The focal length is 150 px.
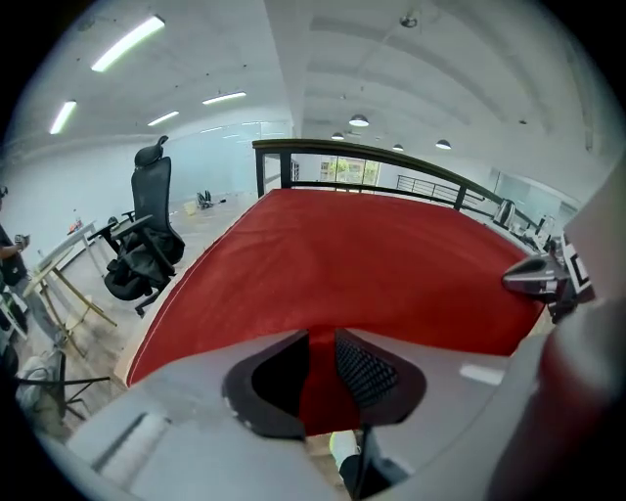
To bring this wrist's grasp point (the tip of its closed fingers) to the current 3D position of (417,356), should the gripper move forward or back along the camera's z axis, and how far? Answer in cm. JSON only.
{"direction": "back", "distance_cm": 5.6}

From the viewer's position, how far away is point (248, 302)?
136 mm

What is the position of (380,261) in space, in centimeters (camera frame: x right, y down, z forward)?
(9.4, 0.9, 21.4)

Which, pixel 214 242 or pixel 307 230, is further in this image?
pixel 307 230

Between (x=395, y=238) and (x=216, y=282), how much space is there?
12.66 inches

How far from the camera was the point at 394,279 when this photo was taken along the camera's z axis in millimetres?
181

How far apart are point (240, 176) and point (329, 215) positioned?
5.26 metres

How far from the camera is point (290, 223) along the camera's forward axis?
312mm

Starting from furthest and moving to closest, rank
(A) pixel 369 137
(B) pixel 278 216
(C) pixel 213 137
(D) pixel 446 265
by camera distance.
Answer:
(A) pixel 369 137
(C) pixel 213 137
(B) pixel 278 216
(D) pixel 446 265

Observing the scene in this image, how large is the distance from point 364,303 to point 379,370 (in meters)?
0.09

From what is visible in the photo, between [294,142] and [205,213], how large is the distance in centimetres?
312.7

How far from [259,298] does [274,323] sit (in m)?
0.03

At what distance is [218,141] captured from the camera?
11.413ft

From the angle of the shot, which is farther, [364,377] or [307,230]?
[307,230]

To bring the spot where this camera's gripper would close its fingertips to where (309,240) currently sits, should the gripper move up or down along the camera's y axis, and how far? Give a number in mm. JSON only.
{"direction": "up", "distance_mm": 81}

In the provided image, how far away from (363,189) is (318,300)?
90.8 centimetres

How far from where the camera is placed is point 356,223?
1.110 feet

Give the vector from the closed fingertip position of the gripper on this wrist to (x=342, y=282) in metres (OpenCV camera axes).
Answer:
(0.020, -0.022, 0.062)

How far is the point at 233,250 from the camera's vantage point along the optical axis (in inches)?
8.26

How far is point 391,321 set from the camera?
0.13 metres

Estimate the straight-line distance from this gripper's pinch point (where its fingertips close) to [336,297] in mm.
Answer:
44

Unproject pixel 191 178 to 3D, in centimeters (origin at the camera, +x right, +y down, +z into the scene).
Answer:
(-428.1, -259.9, 371.0)

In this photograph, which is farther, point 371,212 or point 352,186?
point 352,186

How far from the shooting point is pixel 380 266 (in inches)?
8.01

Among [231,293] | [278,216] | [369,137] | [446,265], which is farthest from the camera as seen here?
[369,137]

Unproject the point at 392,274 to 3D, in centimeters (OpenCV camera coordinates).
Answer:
(10.1, 2.5, 19.0)

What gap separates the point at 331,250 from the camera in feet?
0.76
